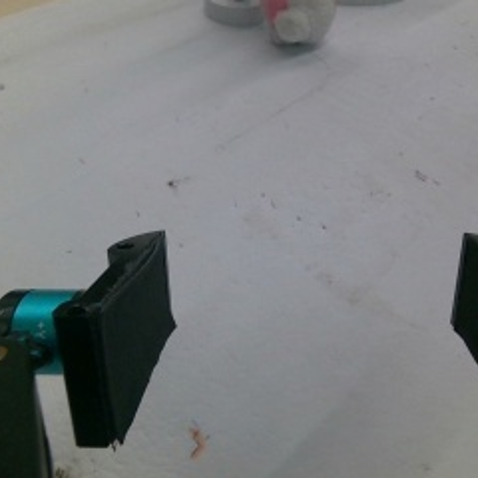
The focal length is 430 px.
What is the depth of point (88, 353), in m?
0.071
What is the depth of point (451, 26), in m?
0.375
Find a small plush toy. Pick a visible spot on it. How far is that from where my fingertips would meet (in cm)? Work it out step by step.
Where the fingertips would meet: at (307, 267), depth ≈ 11.4 cm
Small plush toy: at (307, 20), depth ≈ 30.9 cm
Ahead = object depth - fingertip depth = 30.9 - 11.4 = 19.5 cm
Right of the fingertips ≈ 1.7 cm
Down from the fingertips ≈ -16.4 cm
Straight-line distance = √(ahead² + right² + down²) = √(19.5² + 1.7² + (-16.4)²) = 25.5 cm
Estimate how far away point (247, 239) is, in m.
0.222
